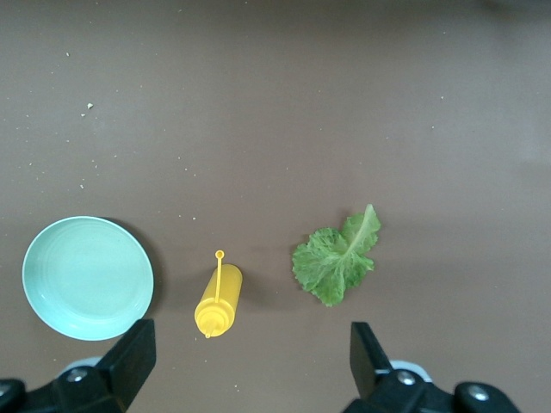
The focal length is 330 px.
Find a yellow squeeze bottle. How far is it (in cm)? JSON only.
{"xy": [215, 311], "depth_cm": 38.7}
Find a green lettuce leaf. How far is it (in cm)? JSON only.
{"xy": [331, 264], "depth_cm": 52.1}
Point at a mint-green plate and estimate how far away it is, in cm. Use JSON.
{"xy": [87, 270], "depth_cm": 52.4}
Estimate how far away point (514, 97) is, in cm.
51.0
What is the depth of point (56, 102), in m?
0.493
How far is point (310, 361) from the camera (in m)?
0.560
